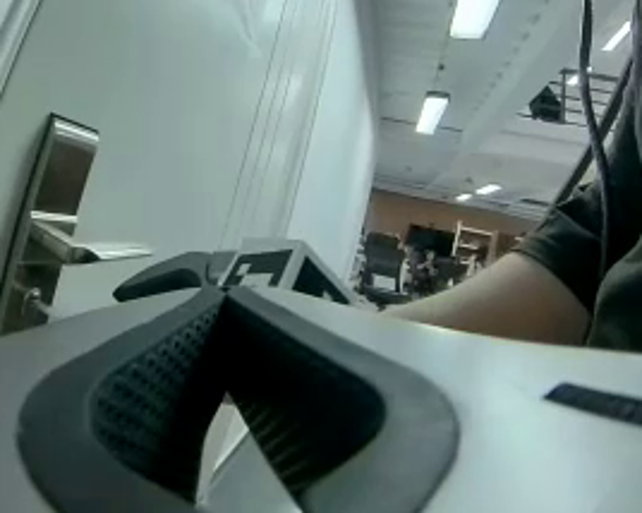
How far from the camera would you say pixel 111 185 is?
405mm

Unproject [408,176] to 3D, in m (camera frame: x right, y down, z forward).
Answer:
(1.231, -1.052, 5.073)

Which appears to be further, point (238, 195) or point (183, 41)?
point (238, 195)

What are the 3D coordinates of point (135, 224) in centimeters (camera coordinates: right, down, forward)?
(-26.3, -3.4, 48.3)

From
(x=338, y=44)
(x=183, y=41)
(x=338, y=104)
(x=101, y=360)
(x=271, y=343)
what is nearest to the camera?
(x=101, y=360)

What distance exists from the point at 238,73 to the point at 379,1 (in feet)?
6.715

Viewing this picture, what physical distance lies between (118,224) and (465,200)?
5561 millimetres

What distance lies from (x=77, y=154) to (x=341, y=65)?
59.24 inches

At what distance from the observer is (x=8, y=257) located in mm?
293

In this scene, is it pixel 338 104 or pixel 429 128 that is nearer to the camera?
pixel 338 104

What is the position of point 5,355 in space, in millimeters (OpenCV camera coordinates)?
(-66, 28, 66)

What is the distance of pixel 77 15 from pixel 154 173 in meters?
0.264

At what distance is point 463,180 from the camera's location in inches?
201.06

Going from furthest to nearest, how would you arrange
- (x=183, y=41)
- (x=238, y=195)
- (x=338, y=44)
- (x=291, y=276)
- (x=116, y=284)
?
(x=338, y=44) → (x=238, y=195) → (x=116, y=284) → (x=183, y=41) → (x=291, y=276)

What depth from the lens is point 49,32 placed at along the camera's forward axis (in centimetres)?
22.9

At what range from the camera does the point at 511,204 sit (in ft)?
17.962

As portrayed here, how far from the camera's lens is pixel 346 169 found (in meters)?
2.424

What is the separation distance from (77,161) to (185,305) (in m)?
0.329

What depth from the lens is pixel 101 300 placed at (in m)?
0.466

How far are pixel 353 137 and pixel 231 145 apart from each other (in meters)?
1.911

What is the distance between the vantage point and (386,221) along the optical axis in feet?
17.231

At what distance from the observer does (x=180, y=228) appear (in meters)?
0.615

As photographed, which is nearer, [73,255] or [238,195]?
[73,255]
